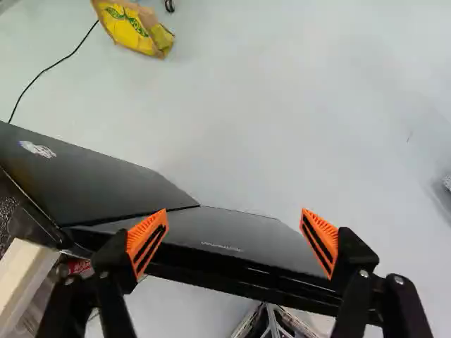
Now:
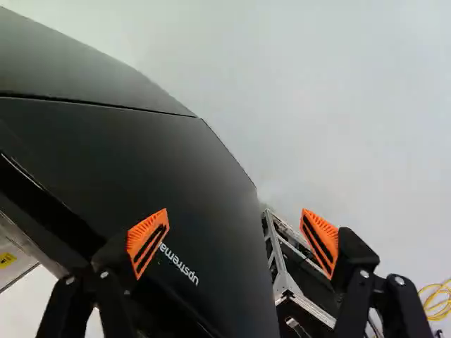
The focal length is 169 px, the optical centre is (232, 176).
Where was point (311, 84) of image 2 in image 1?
[289, 177]
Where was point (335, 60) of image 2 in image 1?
[303, 161]
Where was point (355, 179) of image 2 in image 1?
hidden
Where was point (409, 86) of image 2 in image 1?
[367, 174]
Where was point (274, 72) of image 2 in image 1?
[259, 170]
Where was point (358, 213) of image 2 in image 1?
hidden
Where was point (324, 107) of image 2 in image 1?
[303, 193]
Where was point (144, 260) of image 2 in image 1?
on the gripper
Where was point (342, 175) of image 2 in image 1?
hidden
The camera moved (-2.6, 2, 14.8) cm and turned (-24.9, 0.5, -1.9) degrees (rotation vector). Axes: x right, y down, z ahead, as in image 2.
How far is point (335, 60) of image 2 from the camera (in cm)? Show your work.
Match in image 1: (303, 161)
Lens distortion: small
Corrected for the turn = (303, 161) rotated by (24.9, -0.5, 1.9) degrees = (313, 82)
Disparity in x = 313 - 335 = -22 px
Pixels from centre = 313 - 232 = 81 px
Depth = (focal length * move right - pixels from centre * move ahead) / disparity = (169 * (-2.6) - 81 * 14.8) / (-22) = (-439.4 - 1198.8) / (-22) = -1638.2 / (-22) = 74.5 cm
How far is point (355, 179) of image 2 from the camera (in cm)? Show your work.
Match in image 1: hidden, so can't triangulate
Depth by eye ≈ 88.4 cm
